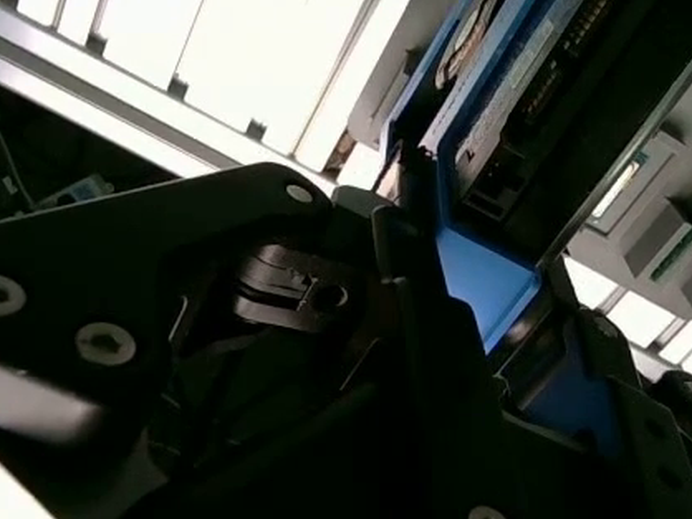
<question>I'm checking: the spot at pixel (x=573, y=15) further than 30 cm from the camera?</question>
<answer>No.</answer>
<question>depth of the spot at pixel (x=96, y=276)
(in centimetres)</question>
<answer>7.9</answer>
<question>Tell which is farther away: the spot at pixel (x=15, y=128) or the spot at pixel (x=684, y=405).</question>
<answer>spot at pixel (x=15, y=128)</answer>
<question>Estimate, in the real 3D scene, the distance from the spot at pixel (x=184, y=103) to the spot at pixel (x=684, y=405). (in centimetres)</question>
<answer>26.0</answer>
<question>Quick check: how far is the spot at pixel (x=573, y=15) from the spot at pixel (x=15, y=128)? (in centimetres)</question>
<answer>129.3</answer>
